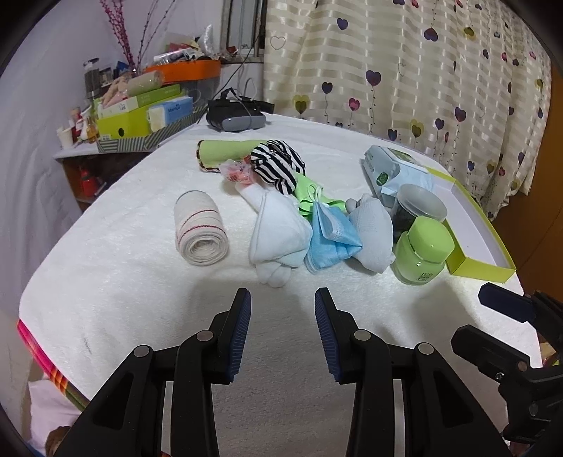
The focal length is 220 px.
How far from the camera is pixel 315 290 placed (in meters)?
0.190

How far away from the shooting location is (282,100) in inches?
25.09

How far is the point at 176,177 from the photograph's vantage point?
30.6 centimetres

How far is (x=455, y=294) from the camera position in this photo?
192mm

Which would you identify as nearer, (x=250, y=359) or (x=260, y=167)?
(x=250, y=359)

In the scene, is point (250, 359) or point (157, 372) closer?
point (157, 372)

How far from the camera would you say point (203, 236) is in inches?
6.75

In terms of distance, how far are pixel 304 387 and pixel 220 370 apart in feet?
0.313

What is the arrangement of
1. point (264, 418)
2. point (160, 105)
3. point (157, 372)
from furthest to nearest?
point (160, 105), point (264, 418), point (157, 372)

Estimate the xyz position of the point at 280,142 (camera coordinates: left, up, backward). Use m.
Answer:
(0.001, 0.136, -0.287)

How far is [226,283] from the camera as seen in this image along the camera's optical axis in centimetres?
18.6

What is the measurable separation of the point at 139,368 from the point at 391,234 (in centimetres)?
22.0

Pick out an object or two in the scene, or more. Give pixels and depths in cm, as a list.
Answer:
- green cloth (224, 151): 29.3 cm
- pale grey sock (372, 229): 19.2 cm
- blue face mask (330, 237): 17.7 cm
- white sock (278, 233): 17.6 cm
- black-and-white striped cloth (276, 165): 23.1 cm
- rolled beige bandage (200, 230): 16.7 cm

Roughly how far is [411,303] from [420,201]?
0.117 metres

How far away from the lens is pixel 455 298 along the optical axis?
188mm

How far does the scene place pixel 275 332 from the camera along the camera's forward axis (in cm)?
15.9

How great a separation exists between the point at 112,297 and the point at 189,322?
0.291 feet

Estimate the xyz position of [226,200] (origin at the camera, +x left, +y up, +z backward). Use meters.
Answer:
(0.071, 0.049, -0.272)
